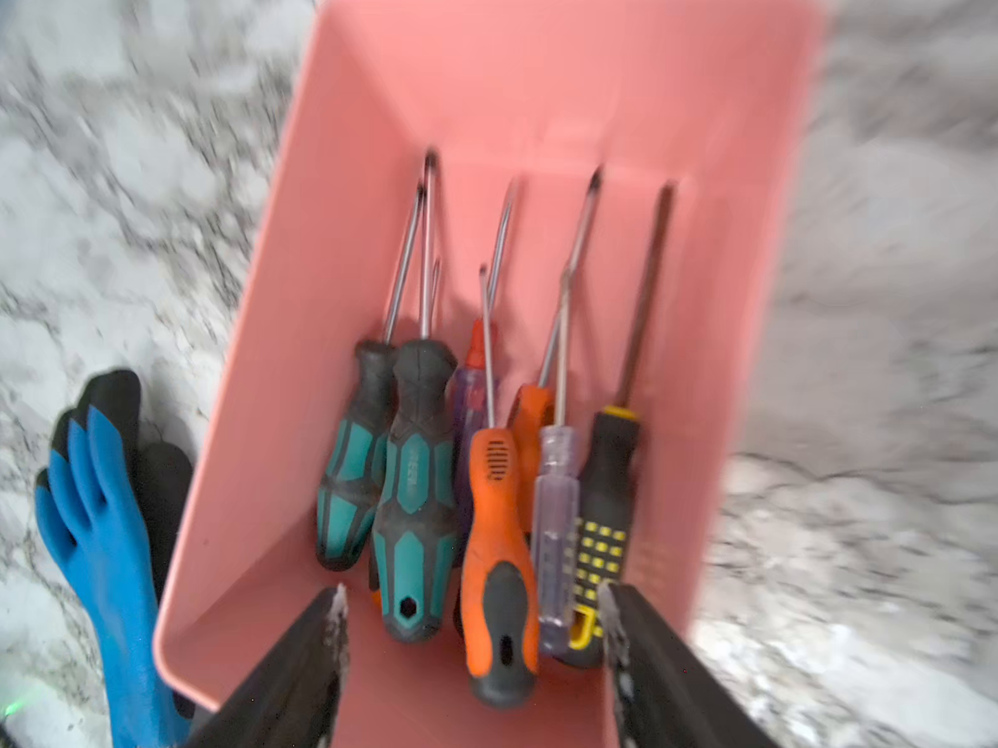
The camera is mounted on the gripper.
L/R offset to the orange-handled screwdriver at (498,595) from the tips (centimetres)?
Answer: right by 1.0 centimetres
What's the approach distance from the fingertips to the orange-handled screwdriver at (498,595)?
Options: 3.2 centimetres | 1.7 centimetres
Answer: 3.2 centimetres
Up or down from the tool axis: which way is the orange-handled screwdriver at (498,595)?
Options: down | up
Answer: down
